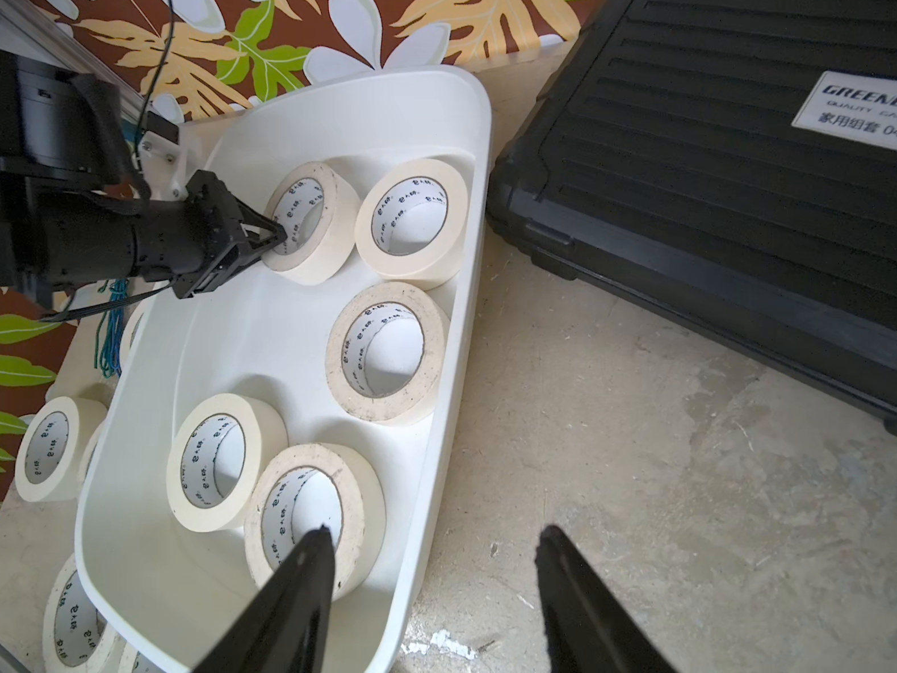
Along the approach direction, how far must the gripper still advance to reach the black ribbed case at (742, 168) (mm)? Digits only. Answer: 186
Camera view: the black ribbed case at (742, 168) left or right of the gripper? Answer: right
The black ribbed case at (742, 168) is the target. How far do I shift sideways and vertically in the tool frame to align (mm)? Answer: right 187, up 67
